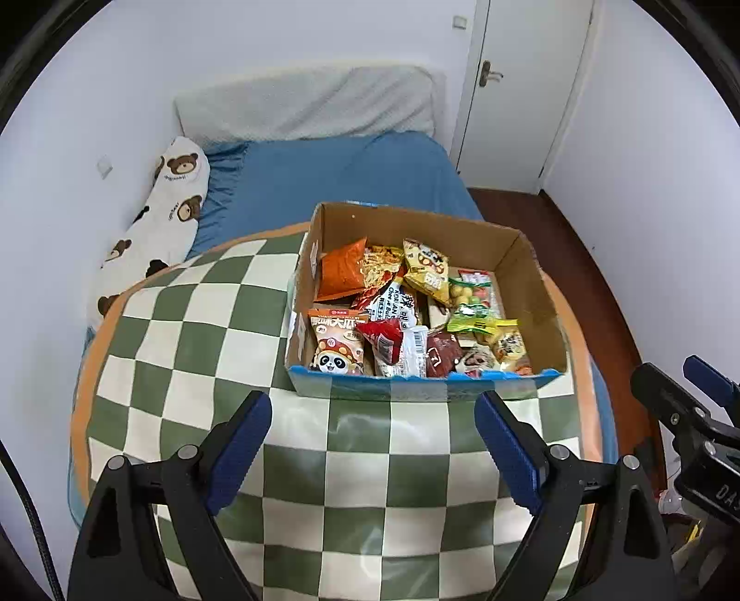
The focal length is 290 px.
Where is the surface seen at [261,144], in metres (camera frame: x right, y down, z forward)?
(-0.599, -0.923, 1.254)

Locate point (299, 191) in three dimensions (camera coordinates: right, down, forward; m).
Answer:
(-0.295, -0.501, 1.053)

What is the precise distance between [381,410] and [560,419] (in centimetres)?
28.1

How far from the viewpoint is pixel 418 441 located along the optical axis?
1.071 ft

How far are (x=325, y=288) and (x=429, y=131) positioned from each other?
1.513 m

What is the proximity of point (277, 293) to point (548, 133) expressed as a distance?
216.5cm

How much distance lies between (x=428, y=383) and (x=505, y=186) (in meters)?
2.173

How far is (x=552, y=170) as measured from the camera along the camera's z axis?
1.692 m

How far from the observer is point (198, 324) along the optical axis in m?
0.350

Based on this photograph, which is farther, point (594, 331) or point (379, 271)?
point (594, 331)

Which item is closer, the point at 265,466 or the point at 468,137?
the point at 265,466

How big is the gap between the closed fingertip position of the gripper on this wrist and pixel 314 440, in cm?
22.9

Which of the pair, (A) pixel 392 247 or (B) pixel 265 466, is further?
(A) pixel 392 247

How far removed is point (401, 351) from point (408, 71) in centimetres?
151.8

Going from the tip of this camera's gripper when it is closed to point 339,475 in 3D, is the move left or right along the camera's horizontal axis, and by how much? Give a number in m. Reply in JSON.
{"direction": "left", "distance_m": 0.039}

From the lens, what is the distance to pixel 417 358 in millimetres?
342

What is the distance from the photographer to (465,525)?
28.1 centimetres

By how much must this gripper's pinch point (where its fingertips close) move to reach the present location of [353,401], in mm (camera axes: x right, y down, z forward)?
(-23, 72, 211)

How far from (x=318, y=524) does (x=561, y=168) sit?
2.423m

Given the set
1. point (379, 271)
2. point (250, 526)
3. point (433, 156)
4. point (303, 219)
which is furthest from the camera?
point (433, 156)

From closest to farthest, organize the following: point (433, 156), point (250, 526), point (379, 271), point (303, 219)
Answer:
1. point (250, 526)
2. point (379, 271)
3. point (303, 219)
4. point (433, 156)

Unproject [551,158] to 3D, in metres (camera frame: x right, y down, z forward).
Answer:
(1.382, -1.200, 1.606)

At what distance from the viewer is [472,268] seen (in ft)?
1.555

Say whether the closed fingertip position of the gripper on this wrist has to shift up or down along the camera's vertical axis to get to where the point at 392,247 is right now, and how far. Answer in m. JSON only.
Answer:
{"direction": "up", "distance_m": 0.141}

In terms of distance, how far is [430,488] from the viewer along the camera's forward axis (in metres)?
0.302

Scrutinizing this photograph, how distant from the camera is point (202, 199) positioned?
3.326 feet

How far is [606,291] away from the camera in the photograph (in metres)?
1.441
